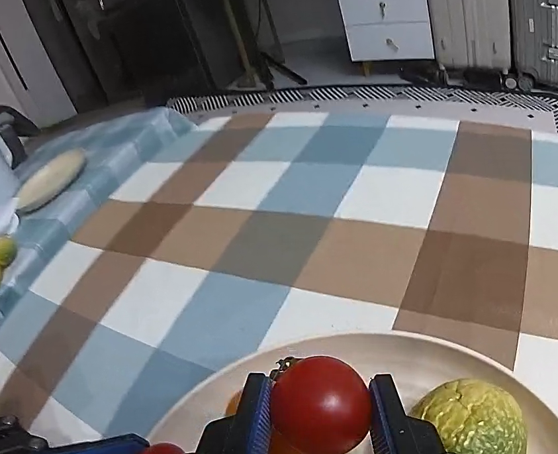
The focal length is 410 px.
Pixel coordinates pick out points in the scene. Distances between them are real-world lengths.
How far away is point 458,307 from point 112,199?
356 mm

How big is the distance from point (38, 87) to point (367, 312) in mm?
3288

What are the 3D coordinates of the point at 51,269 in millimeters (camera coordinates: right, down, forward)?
(-221, 33, 349)

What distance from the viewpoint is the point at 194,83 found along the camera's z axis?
6.481 ft

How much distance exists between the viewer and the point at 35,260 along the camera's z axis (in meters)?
0.59

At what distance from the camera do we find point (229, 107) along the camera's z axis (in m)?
1.81

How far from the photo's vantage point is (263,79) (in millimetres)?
1938

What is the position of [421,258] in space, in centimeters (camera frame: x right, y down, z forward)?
(8.3, 1.7, 22.7)

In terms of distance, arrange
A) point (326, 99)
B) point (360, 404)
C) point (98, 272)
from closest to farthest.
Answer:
point (360, 404), point (98, 272), point (326, 99)

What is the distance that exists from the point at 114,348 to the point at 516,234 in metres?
0.27

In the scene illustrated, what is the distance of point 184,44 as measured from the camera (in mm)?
1813

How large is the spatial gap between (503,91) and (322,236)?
4.577 ft

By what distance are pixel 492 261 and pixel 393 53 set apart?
1.49 meters

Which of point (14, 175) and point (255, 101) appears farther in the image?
point (255, 101)

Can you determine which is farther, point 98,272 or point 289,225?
point 98,272

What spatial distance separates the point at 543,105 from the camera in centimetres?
116.5

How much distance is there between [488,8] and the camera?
1.15m

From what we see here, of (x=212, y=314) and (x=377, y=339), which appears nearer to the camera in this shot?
(x=377, y=339)

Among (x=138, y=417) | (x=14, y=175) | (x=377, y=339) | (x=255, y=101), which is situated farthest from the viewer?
(x=255, y=101)

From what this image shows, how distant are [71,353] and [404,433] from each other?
0.25 metres

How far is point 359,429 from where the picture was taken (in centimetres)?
10.3

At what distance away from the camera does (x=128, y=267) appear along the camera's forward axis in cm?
30.8

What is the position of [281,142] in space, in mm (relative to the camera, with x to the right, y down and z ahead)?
(2, -82, 387)
